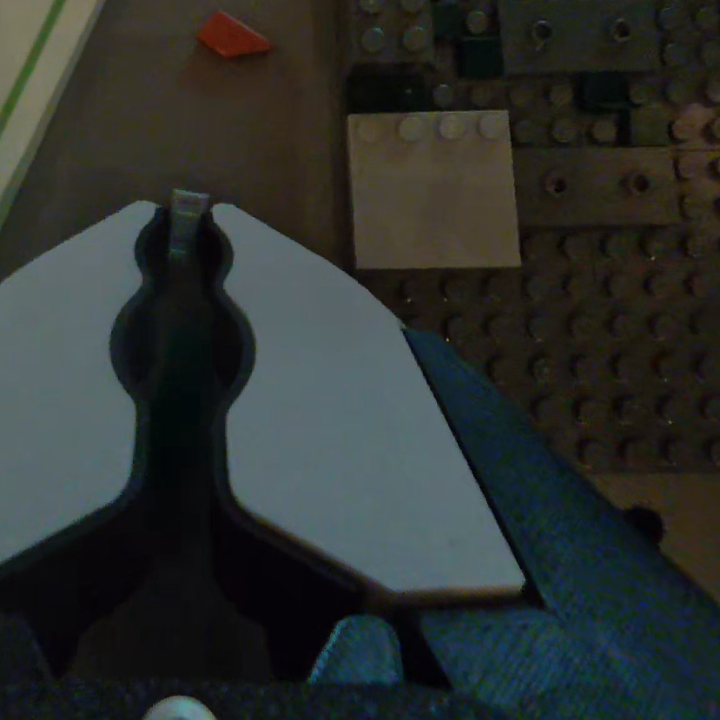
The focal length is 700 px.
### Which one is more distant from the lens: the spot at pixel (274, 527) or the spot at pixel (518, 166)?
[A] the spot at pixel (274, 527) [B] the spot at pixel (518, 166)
B

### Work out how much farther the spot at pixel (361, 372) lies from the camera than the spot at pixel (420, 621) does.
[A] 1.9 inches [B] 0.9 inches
B

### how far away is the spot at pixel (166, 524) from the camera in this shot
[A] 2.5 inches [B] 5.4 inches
B

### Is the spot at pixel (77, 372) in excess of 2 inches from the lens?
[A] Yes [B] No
A

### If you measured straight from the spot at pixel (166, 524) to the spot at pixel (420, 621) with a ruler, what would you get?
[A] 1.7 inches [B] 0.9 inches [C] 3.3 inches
C

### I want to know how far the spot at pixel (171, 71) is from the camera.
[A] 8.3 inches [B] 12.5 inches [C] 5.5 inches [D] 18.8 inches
C

